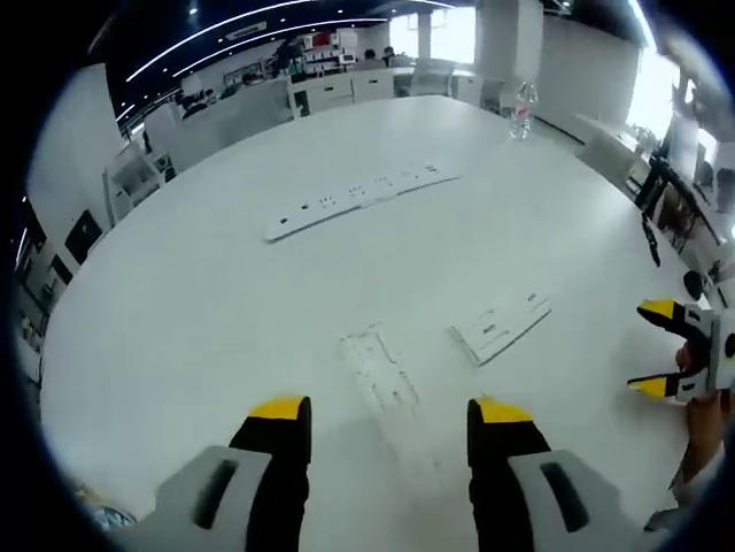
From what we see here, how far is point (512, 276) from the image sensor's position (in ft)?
0.644

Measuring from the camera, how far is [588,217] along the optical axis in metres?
0.251

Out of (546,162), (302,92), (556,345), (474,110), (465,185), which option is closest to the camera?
(556,345)

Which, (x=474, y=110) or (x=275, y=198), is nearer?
(x=275, y=198)

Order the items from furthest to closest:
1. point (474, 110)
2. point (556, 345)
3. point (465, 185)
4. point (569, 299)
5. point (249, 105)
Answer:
point (249, 105) > point (474, 110) > point (465, 185) > point (569, 299) > point (556, 345)

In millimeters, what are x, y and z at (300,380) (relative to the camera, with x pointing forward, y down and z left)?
(154, 68, 59)

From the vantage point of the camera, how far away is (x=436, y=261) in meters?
0.210

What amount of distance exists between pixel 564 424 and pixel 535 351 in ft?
0.213

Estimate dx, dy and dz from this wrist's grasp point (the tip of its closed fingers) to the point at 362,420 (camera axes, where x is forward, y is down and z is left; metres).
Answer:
(0.013, 0.037, 0.012)

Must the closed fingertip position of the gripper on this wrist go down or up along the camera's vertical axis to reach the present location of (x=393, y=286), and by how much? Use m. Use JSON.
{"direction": "up", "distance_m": 0.048}

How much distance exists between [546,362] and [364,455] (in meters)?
0.145

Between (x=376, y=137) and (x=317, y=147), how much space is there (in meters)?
0.115

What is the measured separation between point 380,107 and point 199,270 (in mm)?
669

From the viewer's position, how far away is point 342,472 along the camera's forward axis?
0.383ft

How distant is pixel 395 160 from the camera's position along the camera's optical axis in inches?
13.30

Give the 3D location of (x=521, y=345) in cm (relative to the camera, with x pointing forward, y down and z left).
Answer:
(15.9, 4.7, -10.4)

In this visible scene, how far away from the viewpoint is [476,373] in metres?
0.151

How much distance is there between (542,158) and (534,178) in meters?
0.133

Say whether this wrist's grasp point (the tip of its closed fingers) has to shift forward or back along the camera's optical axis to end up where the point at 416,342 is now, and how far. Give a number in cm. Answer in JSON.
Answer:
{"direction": "forward", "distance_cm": 4.4}

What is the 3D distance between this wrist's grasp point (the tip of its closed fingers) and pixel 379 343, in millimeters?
45

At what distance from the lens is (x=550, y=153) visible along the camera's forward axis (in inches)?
15.39

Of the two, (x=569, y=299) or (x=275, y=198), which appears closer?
(x=569, y=299)

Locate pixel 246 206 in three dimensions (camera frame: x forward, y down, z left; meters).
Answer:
(0.293, -0.110, 0.197)

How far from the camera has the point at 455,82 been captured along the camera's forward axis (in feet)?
6.452

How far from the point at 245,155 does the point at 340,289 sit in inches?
19.28

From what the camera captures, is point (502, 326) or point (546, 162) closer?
point (502, 326)

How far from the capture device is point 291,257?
0.736ft
